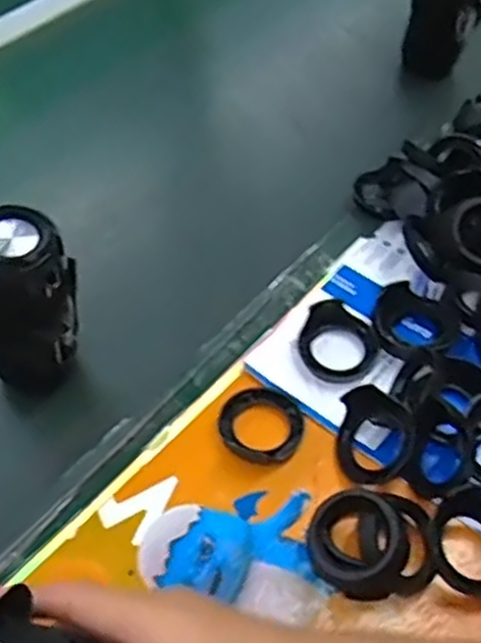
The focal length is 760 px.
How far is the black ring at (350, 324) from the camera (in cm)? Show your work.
Edges: (337, 299), (337, 383)
Physical span: about 6.5 cm
Apparent span = 383 - 299 = 84 px
Distance from the camera = focal length * physical span / apparent span = 760 * 6.5 / 84 = 58.8 cm
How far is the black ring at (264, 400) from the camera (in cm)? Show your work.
Edges: (217, 425), (305, 425)
Physical span: about 6.3 cm
Apparent span = 305 - 217 = 88 px
Distance from the camera = focal length * physical span / apparent span = 760 * 6.3 / 88 = 54.4 cm
